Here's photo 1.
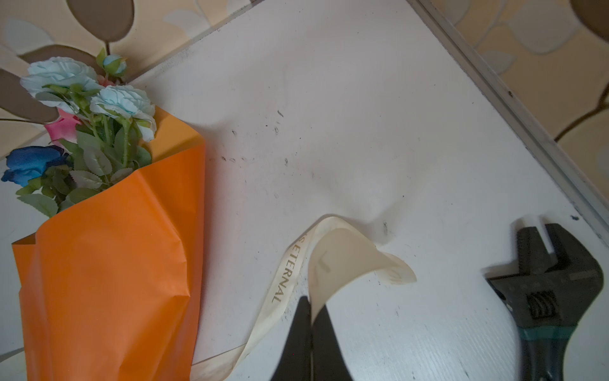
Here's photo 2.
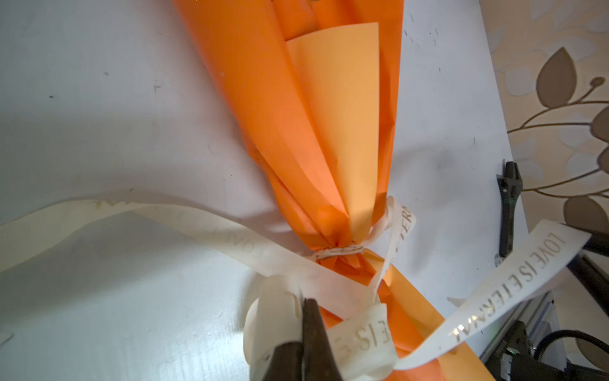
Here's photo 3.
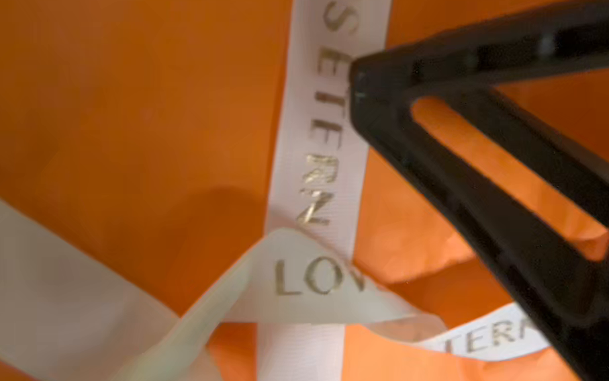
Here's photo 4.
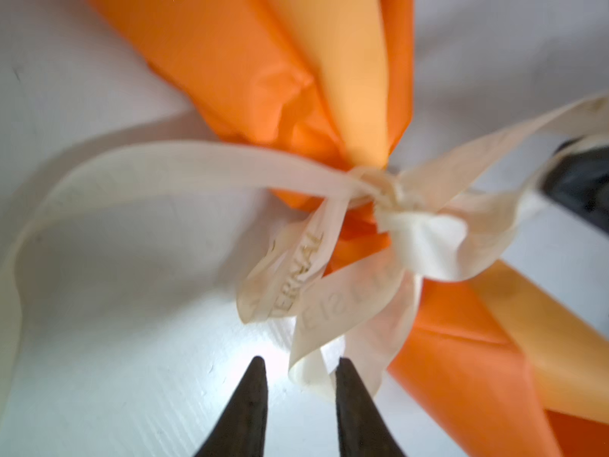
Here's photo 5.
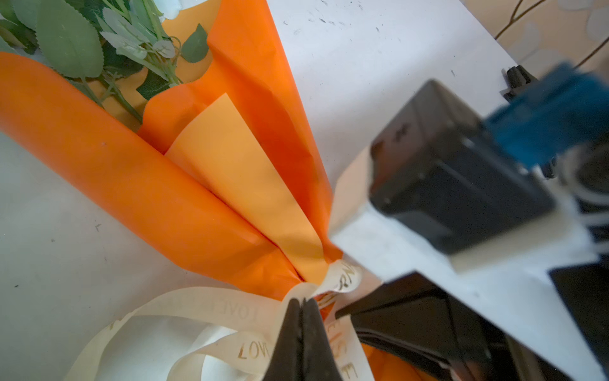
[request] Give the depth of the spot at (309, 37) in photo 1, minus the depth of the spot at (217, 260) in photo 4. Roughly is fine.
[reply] 168 mm
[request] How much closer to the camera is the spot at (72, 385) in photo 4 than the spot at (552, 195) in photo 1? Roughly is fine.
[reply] 83 mm
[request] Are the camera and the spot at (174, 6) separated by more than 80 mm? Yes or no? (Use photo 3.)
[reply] Yes
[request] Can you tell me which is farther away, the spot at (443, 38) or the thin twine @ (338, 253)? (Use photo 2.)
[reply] The spot at (443, 38)
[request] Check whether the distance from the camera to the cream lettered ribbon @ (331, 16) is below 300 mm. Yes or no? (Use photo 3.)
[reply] Yes
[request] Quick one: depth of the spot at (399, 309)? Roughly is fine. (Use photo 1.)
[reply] 215 mm
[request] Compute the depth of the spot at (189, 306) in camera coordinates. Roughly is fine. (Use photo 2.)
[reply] 155 mm
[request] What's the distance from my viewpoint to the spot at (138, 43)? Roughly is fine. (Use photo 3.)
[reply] 118 mm
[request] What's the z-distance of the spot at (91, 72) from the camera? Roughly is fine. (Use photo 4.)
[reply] 125 mm
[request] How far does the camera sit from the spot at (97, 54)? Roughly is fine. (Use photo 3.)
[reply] 116 mm
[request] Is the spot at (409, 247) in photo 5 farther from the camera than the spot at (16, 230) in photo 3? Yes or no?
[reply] No
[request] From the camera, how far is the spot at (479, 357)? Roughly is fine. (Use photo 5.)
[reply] 92 mm
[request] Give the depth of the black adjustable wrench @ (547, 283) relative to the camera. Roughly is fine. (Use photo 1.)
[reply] 184 mm
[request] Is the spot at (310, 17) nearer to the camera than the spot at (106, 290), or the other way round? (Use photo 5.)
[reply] The spot at (106, 290)
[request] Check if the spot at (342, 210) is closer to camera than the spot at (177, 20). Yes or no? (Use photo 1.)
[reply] Yes
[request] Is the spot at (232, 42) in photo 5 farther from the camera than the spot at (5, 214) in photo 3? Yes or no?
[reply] Yes
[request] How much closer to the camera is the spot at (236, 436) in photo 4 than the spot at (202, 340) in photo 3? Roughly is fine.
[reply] 64 mm
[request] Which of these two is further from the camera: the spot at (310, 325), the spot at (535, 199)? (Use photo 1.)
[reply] The spot at (535, 199)
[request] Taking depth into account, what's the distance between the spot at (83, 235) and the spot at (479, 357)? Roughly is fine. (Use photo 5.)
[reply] 269 mm
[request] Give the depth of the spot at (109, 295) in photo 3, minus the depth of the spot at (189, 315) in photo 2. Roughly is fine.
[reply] -28 mm
